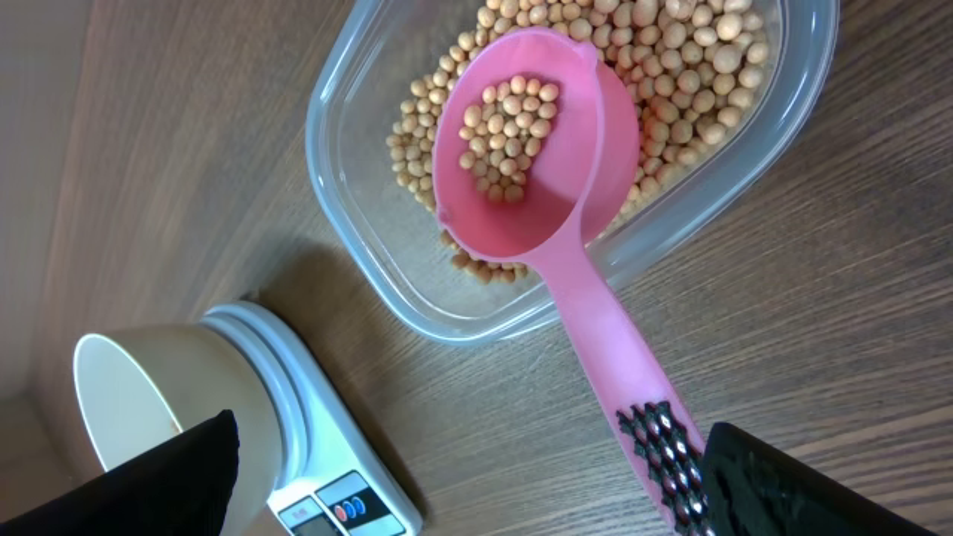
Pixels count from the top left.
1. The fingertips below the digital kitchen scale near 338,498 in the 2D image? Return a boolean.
False.
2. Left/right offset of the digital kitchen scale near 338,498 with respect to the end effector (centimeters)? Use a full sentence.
To line the gripper up with the digital kitchen scale near 338,498, it needs to move 9.6 cm to the left.
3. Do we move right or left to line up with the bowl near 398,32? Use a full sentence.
To center on the bowl near 398,32, the arm must translate left.
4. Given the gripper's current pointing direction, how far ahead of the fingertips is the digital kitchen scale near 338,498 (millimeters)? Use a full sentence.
The approach depth from the fingertips to the digital kitchen scale near 338,498 is about 172 mm.
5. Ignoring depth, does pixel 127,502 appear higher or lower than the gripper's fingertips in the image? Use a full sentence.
Pixel 127,502 is lower in the image.
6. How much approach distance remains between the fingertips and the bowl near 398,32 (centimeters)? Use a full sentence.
The remaining forward travel before the fingers are even with the bowl near 398,32 is 11.4 cm.
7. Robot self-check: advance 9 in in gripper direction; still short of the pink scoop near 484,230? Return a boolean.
false
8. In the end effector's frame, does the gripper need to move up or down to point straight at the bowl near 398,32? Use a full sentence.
To aim directly at the bowl near 398,32, the end effector must shift, in its own frame, up.
